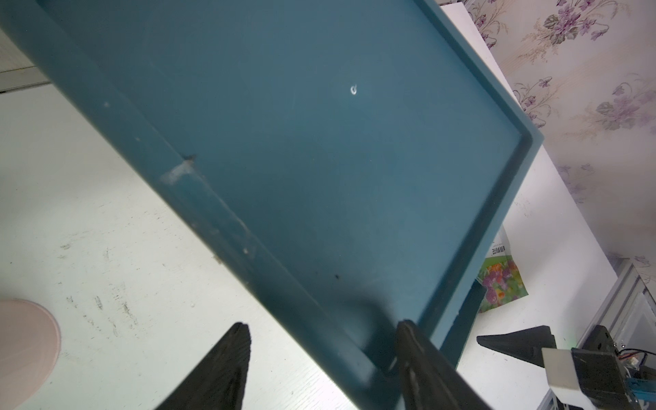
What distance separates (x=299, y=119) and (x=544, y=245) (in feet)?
1.96

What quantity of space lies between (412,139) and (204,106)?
0.10 metres

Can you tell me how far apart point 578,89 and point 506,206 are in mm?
658

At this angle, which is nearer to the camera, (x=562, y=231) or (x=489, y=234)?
(x=489, y=234)

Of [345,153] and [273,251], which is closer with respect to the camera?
[273,251]

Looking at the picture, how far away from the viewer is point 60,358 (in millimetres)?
222

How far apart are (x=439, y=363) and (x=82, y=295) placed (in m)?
0.33

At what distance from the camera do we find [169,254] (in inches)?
10.50

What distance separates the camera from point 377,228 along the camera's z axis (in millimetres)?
109

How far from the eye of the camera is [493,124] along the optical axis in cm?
14.8

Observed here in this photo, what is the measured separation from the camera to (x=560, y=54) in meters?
0.52

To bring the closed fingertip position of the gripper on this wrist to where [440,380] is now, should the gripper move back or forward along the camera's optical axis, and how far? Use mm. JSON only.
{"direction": "back", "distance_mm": 31}

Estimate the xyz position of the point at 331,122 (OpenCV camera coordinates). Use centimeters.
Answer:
(0.3, -3.7, 11.4)

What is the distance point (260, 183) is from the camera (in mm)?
96

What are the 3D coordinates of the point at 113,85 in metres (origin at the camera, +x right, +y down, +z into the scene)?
(-0.075, -0.039, 0.081)

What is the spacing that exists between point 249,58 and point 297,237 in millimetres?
81

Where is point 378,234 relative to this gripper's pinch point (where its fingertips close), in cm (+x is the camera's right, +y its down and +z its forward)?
(2.5, -3.6, 1.3)

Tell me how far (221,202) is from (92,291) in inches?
10.68

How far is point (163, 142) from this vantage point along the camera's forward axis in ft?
0.27

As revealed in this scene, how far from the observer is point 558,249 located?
1.575 feet

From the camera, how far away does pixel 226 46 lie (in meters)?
0.10

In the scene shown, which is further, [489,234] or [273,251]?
[489,234]

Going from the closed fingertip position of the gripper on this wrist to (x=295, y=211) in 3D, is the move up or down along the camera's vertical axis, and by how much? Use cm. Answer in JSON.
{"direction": "up", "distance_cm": 4.7}

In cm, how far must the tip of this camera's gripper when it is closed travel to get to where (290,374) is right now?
23.9

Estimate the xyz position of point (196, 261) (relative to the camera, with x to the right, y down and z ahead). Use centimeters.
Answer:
(-15.3, 6.6, 27.4)

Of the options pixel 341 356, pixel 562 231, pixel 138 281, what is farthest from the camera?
pixel 562 231

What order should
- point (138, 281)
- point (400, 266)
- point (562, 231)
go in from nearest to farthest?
point (400, 266) → point (138, 281) → point (562, 231)
